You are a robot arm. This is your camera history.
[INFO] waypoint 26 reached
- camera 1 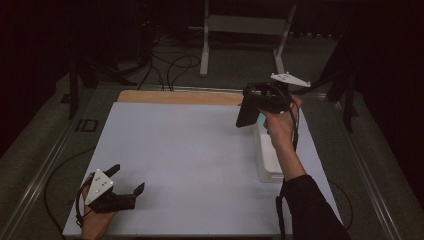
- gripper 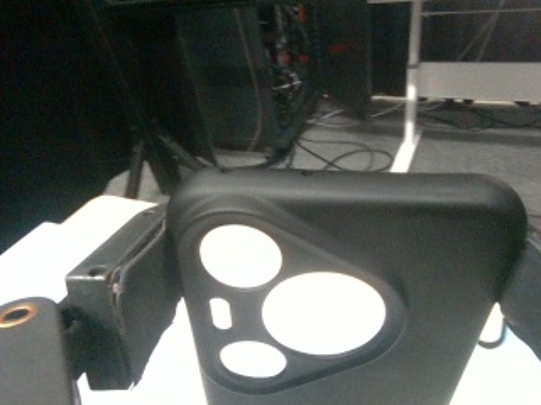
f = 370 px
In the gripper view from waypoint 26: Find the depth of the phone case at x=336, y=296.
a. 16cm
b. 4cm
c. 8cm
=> c. 8cm
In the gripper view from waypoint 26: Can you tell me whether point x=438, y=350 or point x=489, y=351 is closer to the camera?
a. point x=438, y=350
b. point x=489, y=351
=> a. point x=438, y=350
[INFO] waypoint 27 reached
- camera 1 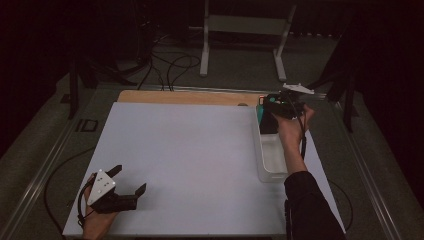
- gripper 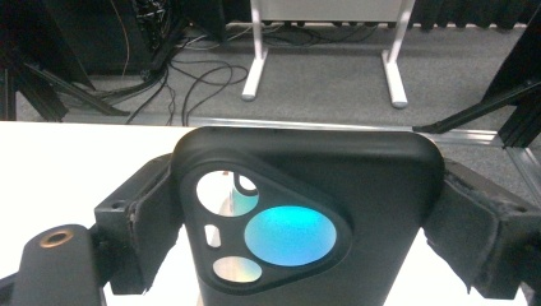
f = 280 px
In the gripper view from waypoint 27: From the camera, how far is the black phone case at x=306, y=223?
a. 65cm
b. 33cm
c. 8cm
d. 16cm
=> c. 8cm
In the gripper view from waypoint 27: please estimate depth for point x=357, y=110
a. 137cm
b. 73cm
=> a. 137cm
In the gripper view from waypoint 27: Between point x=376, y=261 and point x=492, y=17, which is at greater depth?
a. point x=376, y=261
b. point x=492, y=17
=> b. point x=492, y=17
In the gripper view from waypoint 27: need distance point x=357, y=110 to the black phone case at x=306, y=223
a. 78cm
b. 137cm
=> b. 137cm
